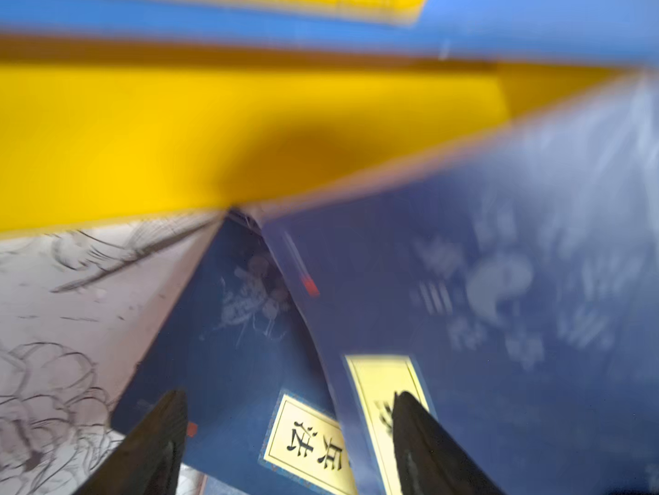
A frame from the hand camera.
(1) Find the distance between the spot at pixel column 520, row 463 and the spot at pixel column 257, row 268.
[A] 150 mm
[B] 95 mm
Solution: [A]
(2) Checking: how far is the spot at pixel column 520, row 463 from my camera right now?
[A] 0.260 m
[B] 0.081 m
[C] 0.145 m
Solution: [C]
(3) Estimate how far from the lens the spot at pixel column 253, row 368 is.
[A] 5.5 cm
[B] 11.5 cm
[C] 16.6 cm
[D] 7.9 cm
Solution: [C]
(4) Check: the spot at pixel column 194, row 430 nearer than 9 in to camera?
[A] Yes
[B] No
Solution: [A]
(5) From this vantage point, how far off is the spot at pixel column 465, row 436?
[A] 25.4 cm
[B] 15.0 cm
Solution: [B]
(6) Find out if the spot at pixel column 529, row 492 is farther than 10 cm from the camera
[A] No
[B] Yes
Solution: [B]
